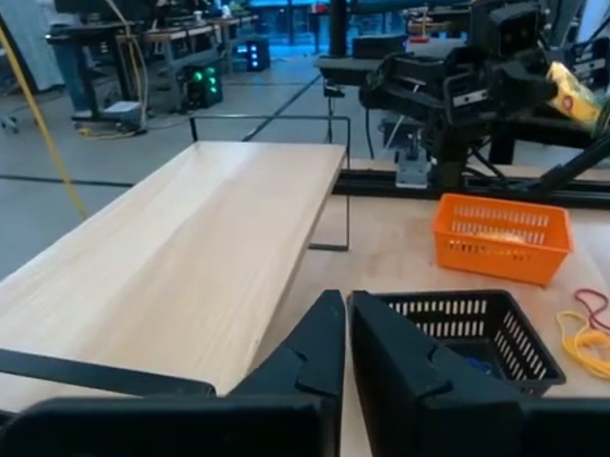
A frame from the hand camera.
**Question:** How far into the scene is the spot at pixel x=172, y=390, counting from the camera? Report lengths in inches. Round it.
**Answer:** 6 inches

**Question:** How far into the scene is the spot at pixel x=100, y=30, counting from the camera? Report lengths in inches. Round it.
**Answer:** 134 inches

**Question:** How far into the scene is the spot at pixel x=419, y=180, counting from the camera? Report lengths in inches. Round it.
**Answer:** 28 inches

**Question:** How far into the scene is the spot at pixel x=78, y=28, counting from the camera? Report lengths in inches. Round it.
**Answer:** 133 inches

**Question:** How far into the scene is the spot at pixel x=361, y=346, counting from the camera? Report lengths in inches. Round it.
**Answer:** 4 inches

